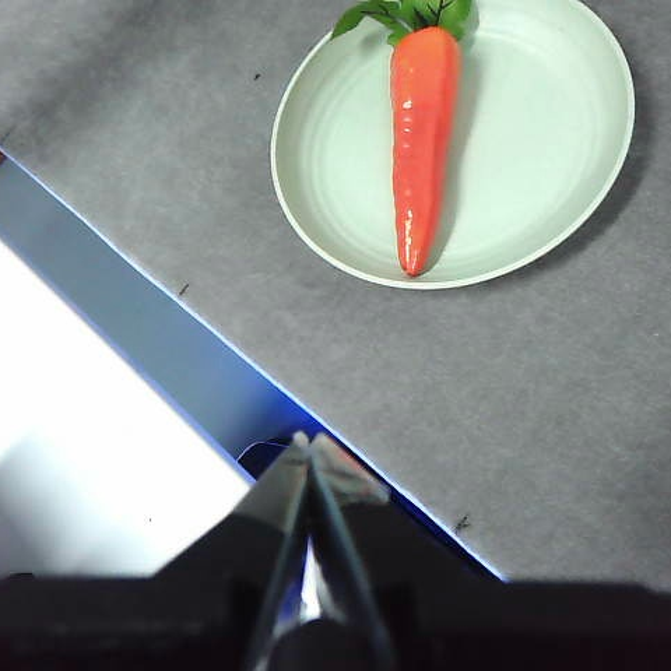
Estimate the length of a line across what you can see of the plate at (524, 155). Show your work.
Real span ≈ 19.5 cm
Edge pixels: (272, 180), (634, 113)
Apparent span = √((634 - 272)² + (180 - 113)²) = 368 px
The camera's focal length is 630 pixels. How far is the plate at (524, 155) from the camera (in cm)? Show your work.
Distance = focal length · real span / apparent span = 630 · 19.5 / 368 = 33.4 cm
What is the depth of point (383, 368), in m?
0.35
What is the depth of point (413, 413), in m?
0.33
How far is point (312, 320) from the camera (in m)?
0.37
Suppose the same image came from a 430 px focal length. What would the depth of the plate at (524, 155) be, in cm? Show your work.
Distance = focal length · real span / apparent span = 430 · 19.5 / 368 = 22.8 cm
